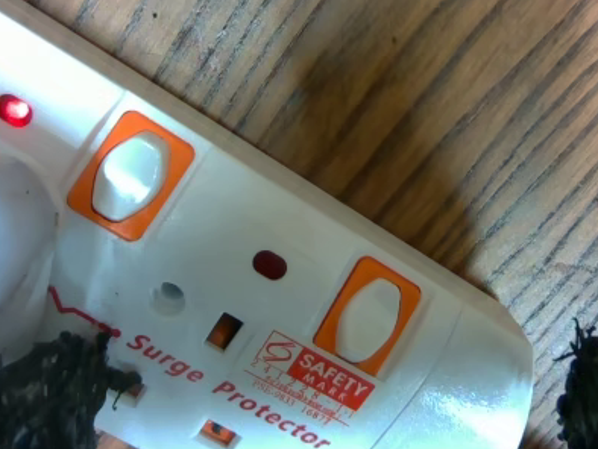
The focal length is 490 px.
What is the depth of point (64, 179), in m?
0.093
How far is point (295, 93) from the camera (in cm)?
11.3
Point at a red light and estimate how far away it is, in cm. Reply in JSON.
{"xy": [12, 108], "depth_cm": 9.0}
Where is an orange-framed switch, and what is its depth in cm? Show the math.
Location: (134, 128)
Edge pixels: (99, 223), (163, 127)
Apparent size = √((163 − 99)² + (223 − 127)²) = 115 px
True size ≈ 2.2 cm
Distance = focal length × true size / apparent size = 490 × 2.2 / 115 = 9.4 cm
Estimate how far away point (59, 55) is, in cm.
9.2
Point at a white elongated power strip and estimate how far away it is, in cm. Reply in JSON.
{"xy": [313, 345], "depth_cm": 10.1}
